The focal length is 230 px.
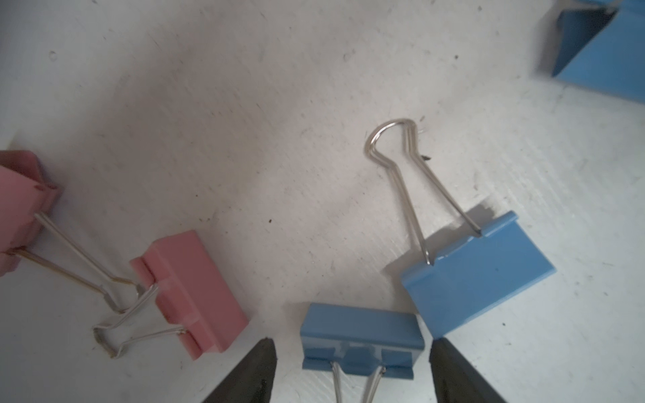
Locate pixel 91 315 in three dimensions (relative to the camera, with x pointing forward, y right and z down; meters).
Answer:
(0.119, -0.133, 0.049)

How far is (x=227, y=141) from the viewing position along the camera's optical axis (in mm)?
100

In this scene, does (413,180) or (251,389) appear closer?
(251,389)

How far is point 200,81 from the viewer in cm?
9.7

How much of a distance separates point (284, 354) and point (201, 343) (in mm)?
38

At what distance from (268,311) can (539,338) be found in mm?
126

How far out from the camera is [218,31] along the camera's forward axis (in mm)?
94

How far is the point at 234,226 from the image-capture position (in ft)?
0.345

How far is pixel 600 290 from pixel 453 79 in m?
0.105

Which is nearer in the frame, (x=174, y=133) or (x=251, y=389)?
(x=251, y=389)

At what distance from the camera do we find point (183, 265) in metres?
0.097

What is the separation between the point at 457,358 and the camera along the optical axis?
0.074 m

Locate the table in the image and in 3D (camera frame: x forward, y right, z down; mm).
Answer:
[244, 122], at (98, -43, -38)

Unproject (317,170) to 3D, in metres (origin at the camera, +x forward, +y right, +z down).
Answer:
(0.099, -0.011, -0.019)

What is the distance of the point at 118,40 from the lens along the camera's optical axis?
3.83 inches

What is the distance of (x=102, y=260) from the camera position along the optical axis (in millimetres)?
113
